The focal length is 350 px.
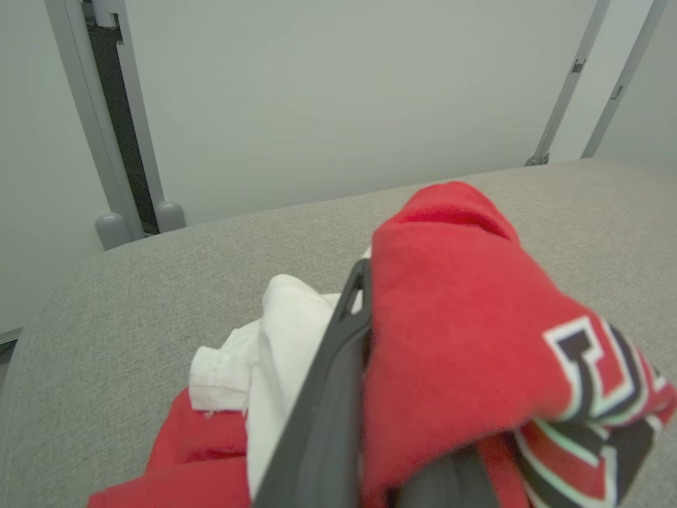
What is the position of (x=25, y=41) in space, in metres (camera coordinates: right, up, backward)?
(-0.347, 0.236, -0.396)

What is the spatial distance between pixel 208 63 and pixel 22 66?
20.5 centimetres

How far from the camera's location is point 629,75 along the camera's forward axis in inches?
30.27

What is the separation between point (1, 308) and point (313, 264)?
543 mm

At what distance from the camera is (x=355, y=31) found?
561mm

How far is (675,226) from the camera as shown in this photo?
0.368 meters

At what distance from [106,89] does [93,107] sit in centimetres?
3.0

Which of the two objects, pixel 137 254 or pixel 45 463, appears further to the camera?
pixel 137 254

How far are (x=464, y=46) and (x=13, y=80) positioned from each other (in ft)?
2.363

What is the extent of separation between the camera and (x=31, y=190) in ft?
1.581

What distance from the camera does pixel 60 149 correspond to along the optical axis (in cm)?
47.3

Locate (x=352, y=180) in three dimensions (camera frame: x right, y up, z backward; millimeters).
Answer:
(30, 161, -751)

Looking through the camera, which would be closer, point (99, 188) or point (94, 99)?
point (94, 99)

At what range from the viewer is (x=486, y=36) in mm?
683

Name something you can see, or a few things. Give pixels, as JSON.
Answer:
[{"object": "clothing", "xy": [467, 339]}]

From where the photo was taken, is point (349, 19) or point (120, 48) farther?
point (349, 19)

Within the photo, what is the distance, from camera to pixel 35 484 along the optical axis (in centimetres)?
17.5

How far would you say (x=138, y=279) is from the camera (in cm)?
28.2
